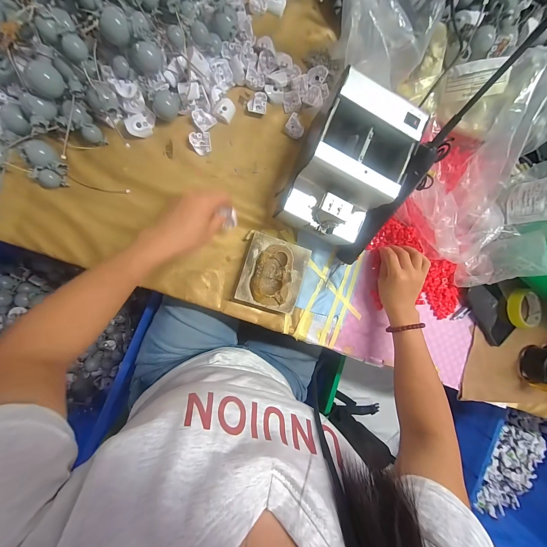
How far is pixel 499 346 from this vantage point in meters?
0.555

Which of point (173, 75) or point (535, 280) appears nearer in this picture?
point (173, 75)

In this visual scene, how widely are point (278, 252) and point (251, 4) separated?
16.37 inches

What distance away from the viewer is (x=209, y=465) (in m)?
0.193

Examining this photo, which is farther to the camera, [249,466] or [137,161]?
[137,161]

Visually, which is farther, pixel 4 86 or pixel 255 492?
pixel 4 86

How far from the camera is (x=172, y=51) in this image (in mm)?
357

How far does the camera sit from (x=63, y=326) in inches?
10.08

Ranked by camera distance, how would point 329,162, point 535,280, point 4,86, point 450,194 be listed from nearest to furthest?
point 329,162, point 4,86, point 450,194, point 535,280

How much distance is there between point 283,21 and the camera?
445 mm

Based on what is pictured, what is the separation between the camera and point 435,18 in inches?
11.65

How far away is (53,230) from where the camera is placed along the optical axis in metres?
0.376

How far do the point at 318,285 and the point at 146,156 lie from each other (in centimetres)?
35.7

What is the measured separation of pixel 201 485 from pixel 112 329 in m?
0.637

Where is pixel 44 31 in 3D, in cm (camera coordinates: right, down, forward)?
(-27.0, -28.4, 29.6)

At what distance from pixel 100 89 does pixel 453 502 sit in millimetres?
645

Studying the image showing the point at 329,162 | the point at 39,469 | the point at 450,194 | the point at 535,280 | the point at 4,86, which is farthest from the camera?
the point at 535,280

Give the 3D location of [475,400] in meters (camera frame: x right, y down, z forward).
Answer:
(0.453, 0.284, 0.564)

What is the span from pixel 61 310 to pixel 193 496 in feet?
0.714

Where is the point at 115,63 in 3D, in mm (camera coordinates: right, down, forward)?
(-221, -293, 352)

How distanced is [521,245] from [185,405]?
0.605 m

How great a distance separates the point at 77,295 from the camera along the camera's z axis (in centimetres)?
26.3

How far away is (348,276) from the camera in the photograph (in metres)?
0.472
